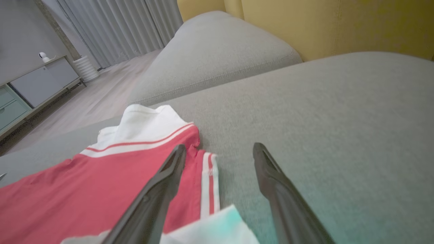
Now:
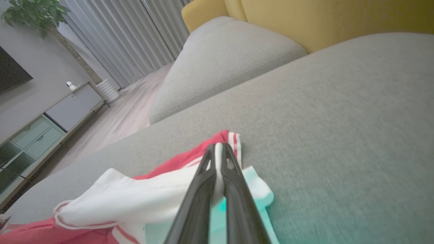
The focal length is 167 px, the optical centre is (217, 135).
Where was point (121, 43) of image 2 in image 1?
[108, 20]
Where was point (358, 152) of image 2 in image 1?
[369, 175]
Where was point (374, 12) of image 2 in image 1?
[375, 30]
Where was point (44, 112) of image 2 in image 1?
[8, 82]
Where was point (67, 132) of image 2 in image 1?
[34, 108]
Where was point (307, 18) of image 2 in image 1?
[308, 25]
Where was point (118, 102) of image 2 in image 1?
[96, 83]
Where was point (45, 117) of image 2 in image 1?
[10, 87]
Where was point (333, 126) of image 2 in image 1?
[340, 142]
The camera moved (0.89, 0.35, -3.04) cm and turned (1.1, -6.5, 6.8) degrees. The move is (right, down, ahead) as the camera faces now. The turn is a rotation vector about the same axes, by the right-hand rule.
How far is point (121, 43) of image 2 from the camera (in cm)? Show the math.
Match in image 1: (108, 20)
Lens distortion: small
With the camera's turn undone = (108, 20) rotated by (-1.1, 6.5, -6.8) degrees = (123, 44)
Disparity in x = 123 - 121 = 2 px, too small to triangulate
Estimated depth ≈ 316.8 cm
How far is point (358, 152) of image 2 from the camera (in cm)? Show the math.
Match in image 1: (369, 175)
Lens distortion: too large to triangulate
Estimated depth ≈ 13.2 cm
